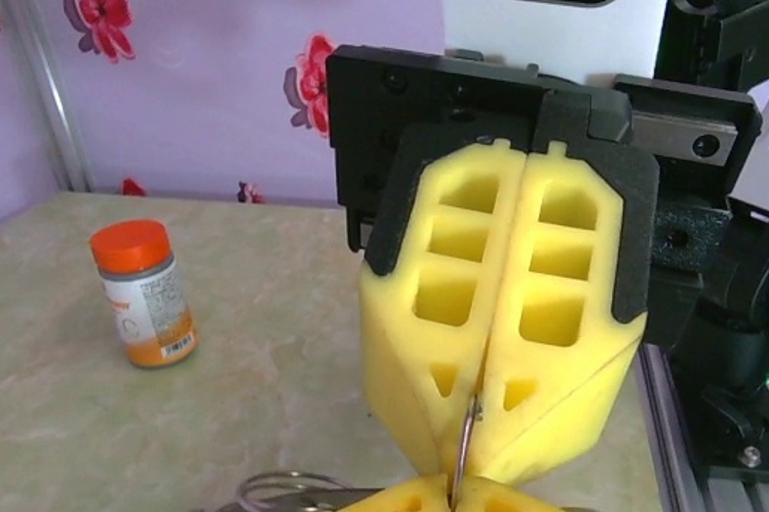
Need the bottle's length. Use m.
0.115
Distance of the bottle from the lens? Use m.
0.429
